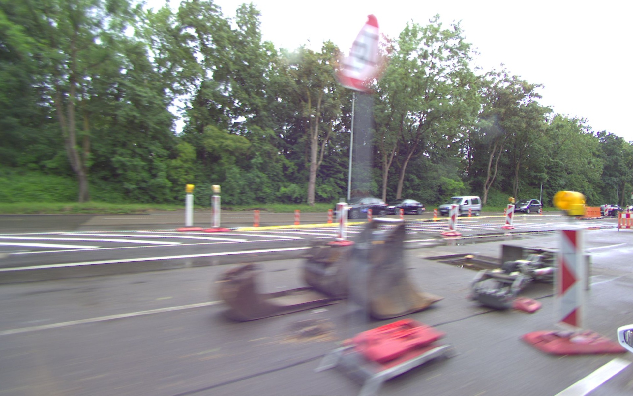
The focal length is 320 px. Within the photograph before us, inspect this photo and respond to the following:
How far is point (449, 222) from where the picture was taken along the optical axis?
13.8 metres

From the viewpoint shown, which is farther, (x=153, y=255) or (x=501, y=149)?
(x=501, y=149)

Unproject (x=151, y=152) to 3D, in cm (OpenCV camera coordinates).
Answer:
(-1244, -343, 2410)

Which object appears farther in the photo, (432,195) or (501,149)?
(501,149)

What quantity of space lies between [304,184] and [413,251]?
64.4 feet

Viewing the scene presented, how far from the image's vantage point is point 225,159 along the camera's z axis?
909 inches

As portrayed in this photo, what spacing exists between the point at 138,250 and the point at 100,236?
7.80 ft

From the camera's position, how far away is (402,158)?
105ft

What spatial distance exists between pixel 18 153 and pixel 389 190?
2923cm

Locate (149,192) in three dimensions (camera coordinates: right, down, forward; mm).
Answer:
(-11600, -490, 22224)

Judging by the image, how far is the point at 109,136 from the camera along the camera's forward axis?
2004 centimetres

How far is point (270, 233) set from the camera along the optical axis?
431 inches

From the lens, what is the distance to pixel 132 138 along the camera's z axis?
68.4 ft

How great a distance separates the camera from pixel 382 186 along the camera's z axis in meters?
31.5

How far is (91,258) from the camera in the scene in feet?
22.0

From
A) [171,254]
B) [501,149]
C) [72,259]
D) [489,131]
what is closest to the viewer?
[72,259]

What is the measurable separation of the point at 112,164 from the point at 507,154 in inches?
1993

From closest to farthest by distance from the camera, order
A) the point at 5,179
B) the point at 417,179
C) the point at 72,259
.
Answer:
1. the point at 72,259
2. the point at 5,179
3. the point at 417,179

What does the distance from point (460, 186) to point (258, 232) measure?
34439 mm

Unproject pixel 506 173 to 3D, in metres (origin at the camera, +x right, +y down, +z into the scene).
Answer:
(29.61, -4.10, 51.24)

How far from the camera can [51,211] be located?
17418mm

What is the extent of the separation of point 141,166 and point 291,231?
15.3 m

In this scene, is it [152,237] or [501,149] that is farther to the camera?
[501,149]
